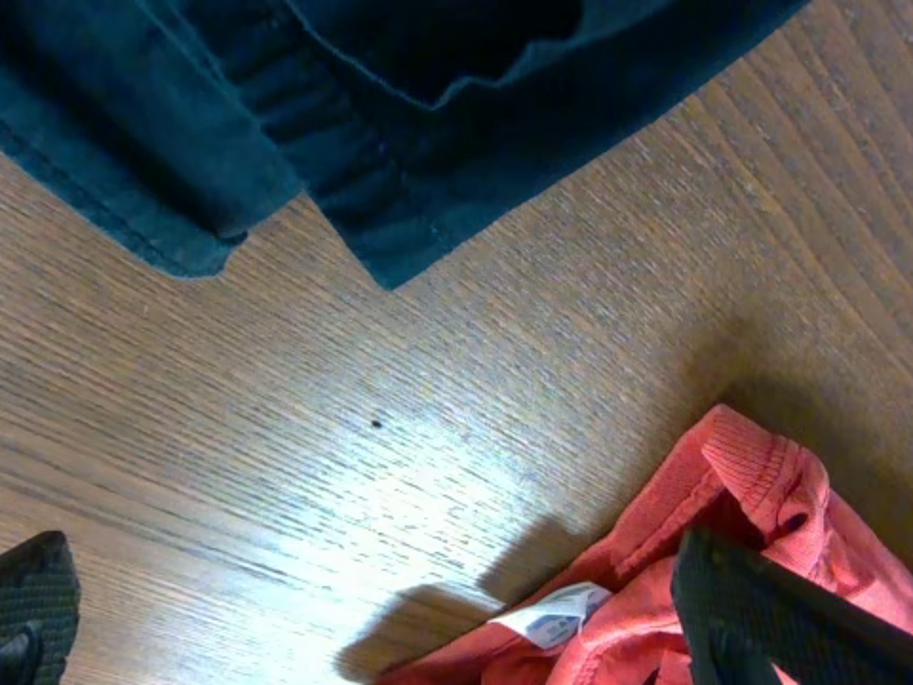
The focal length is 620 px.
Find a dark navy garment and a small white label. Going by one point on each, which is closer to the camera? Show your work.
Dark navy garment: at (185, 111), depth: about 9.0 cm
Small white label: at (544, 621), depth: about 20.3 cm
Depths: 9.0 < 20.3
Closer: dark navy garment
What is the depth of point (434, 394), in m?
0.161
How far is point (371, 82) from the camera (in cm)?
8.3
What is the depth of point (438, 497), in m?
0.179
